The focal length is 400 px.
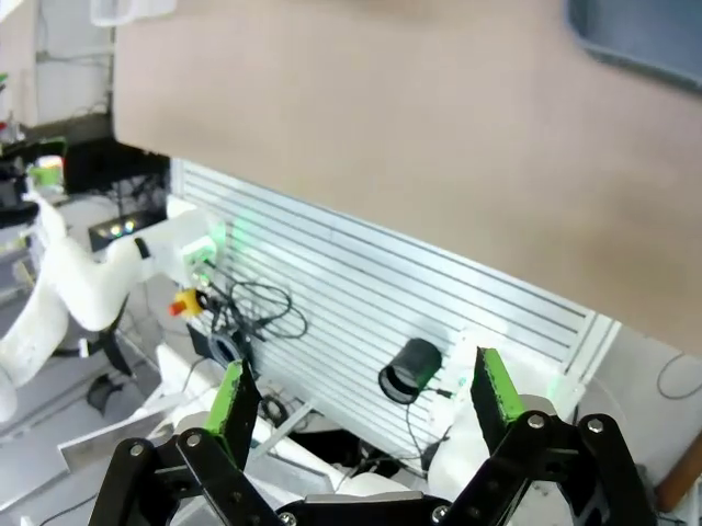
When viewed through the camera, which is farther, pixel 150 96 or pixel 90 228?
pixel 90 228

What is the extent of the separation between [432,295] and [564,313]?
8.95 inches

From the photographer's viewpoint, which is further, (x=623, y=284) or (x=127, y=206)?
(x=127, y=206)

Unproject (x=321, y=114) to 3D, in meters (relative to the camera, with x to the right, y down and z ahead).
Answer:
(-0.039, -0.209, 0.503)

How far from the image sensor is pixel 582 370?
1.832 ft

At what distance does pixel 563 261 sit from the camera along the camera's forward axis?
399 mm

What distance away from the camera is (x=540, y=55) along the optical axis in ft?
1.09

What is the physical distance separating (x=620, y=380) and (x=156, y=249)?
1545 millimetres

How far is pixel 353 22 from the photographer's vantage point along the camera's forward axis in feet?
1.40

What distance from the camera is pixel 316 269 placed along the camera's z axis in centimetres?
80.7

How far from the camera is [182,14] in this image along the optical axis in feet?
1.89

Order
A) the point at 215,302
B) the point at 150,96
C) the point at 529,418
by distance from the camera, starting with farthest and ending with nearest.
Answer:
1. the point at 215,302
2. the point at 150,96
3. the point at 529,418

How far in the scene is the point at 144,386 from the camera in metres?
3.21

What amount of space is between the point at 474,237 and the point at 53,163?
1907mm

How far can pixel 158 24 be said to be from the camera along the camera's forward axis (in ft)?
2.03

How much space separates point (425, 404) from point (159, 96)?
82.2 cm

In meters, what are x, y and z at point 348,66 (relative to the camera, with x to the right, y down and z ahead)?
(-0.004, -0.256, 0.455)

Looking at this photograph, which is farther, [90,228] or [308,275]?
[90,228]

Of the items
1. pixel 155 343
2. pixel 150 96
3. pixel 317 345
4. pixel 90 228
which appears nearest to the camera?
pixel 150 96

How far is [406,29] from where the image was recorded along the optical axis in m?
0.40

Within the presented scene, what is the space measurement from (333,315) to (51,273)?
0.65 meters

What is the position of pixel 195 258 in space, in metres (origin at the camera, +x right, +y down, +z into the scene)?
(-0.374, -0.032, 0.915)

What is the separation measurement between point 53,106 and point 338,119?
2.85 meters
